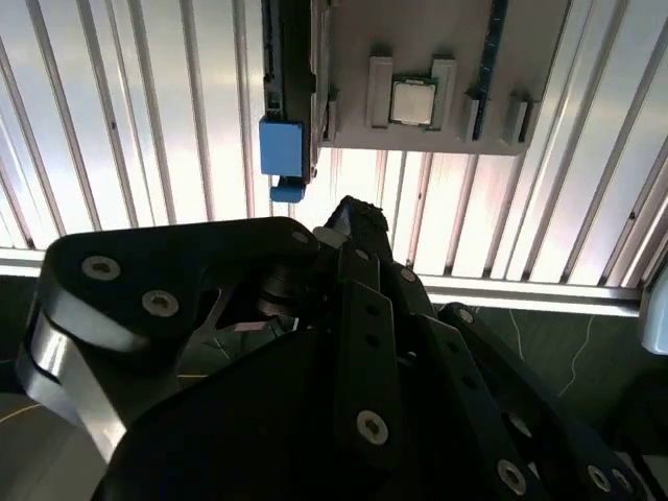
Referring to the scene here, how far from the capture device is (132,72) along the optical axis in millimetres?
340

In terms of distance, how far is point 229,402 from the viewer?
65mm

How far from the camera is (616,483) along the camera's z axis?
7.9cm

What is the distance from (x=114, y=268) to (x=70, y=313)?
0.011 m

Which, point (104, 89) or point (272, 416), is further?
point (104, 89)

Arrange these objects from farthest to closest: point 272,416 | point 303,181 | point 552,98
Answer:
point 552,98, point 303,181, point 272,416

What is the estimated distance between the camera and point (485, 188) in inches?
14.82

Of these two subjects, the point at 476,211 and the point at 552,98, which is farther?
the point at 476,211

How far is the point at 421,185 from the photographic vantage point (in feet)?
1.247

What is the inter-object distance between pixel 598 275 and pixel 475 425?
42.5cm

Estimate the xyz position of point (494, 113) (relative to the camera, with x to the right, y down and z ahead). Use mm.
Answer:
(130, -109, 330)

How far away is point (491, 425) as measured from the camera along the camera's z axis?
7.4cm

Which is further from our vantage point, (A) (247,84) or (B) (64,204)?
(B) (64,204)

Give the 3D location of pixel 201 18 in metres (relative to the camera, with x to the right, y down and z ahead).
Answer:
(-0.100, -0.177, 0.316)

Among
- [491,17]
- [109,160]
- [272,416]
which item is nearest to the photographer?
[272,416]

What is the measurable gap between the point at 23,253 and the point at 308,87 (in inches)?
16.29

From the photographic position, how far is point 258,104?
1.142ft

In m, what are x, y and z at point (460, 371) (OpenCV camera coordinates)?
(0.027, 0.026, 0.086)

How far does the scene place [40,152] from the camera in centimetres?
38.1

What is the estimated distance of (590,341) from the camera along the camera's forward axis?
1525 mm

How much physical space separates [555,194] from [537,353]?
1412 millimetres

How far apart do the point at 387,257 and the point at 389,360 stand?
0.060 metres

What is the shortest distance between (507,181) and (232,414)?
36.4 centimetres
